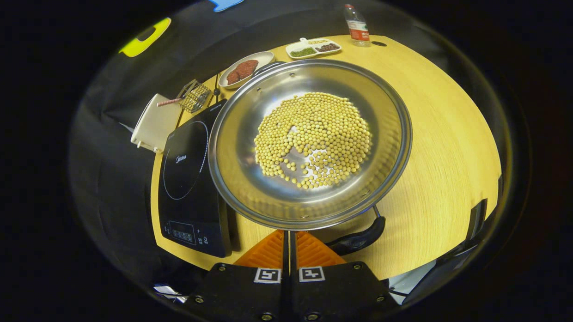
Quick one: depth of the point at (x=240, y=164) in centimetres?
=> Approx. 21 centimeters.
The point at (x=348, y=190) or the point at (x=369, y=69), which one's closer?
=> The point at (x=348, y=190).
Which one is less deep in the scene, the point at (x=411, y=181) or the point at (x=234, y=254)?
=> The point at (x=411, y=181).
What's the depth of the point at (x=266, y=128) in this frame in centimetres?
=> Approx. 24 centimeters.
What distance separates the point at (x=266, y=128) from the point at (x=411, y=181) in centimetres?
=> Approx. 24 centimeters.
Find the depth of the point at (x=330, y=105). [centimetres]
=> Approx. 21 centimeters.
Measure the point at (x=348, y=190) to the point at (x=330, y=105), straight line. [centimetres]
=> Approx. 15 centimeters.
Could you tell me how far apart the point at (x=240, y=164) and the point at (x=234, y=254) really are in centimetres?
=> Approx. 18 centimeters.
